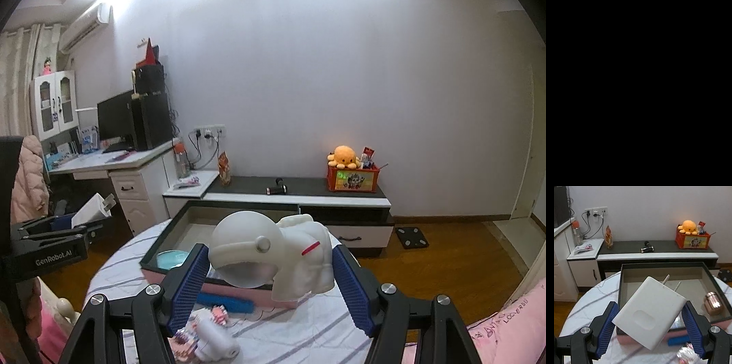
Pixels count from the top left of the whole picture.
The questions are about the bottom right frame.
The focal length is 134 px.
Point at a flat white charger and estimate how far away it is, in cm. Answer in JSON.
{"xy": [650, 315], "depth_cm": 9.2}
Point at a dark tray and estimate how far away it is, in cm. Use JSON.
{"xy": [695, 291], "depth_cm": 40.2}
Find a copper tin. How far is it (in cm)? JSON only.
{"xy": [712, 303], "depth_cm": 31.4}
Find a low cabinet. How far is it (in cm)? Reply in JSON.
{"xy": [658, 253], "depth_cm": 120.8}
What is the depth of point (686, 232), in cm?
121.6
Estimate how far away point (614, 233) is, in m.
1.36
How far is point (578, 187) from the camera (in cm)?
101.7
